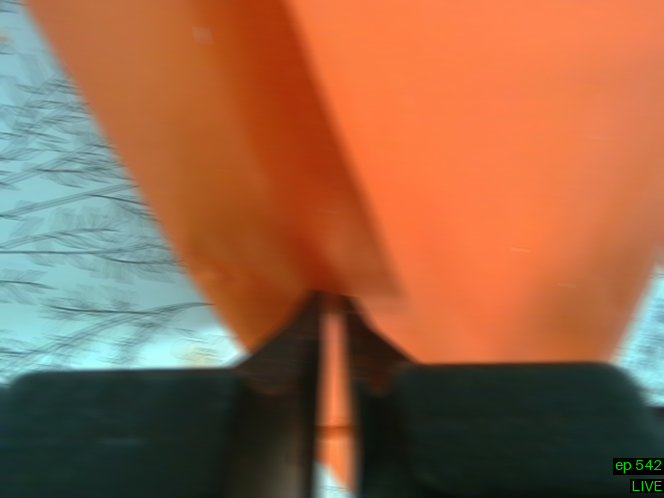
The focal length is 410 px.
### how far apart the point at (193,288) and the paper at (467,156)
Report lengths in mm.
117

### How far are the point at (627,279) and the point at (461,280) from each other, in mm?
90

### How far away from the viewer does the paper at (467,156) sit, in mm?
160

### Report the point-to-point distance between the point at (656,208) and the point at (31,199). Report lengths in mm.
250

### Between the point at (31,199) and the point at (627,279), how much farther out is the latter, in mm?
74

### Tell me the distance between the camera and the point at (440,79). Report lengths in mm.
144

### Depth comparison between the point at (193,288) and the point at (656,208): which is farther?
point at (656,208)

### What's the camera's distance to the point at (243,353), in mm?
160

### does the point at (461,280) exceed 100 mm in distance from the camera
yes

